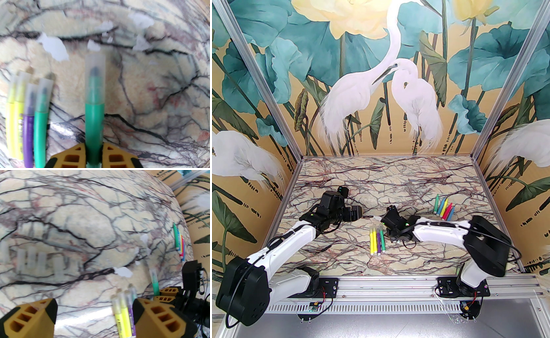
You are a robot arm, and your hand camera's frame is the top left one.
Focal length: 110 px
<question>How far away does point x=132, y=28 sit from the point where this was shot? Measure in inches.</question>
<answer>Looks like 4.4 inches.</answer>
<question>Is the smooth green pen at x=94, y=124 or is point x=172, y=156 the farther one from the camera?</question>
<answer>point x=172, y=156</answer>
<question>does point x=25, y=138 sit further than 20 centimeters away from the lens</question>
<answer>no</answer>
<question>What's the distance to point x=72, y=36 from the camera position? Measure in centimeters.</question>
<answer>Roughly 11.5 centimeters from the viewpoint.</answer>
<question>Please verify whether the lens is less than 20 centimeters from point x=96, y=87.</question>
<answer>yes</answer>
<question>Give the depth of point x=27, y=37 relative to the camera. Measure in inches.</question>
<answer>I'd say 4.6 inches.</answer>
